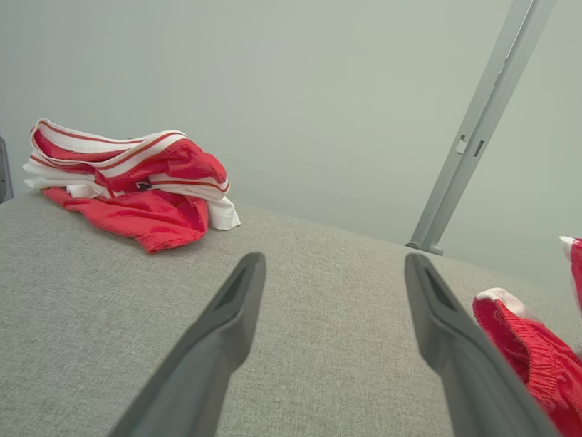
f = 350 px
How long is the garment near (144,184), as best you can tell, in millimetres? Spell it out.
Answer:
two hundred seventeen millimetres
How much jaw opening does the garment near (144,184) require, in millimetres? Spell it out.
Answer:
ninety millimetres
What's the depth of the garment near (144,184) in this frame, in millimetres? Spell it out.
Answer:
three hundred fifty-two millimetres
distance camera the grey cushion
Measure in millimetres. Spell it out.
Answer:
two hundred thirty millimetres
